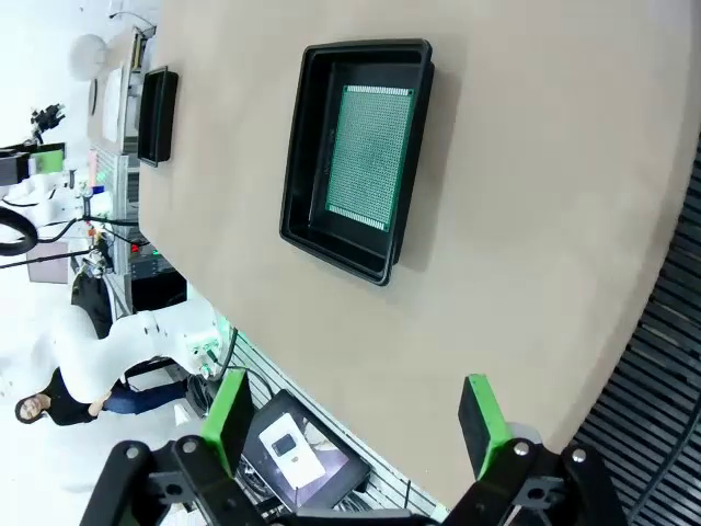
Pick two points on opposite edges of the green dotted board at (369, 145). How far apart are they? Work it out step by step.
Actual span ≈ 12.0 cm
Endpoints: (357, 220), (380, 87)
Span in pixels = √((380 - 357)² + (220 - 87)²) = 135 px
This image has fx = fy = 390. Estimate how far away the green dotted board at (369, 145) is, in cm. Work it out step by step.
Depth = focal length · actual span / span in pixels = 390 · 12.0 / 135 = 34.7 cm
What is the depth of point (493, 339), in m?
0.275
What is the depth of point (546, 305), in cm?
24.3
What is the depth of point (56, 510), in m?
1.491
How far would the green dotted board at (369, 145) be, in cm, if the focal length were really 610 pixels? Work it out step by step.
Depth = focal length · actual span / span in pixels = 610 · 12.0 / 135 = 54.2 cm
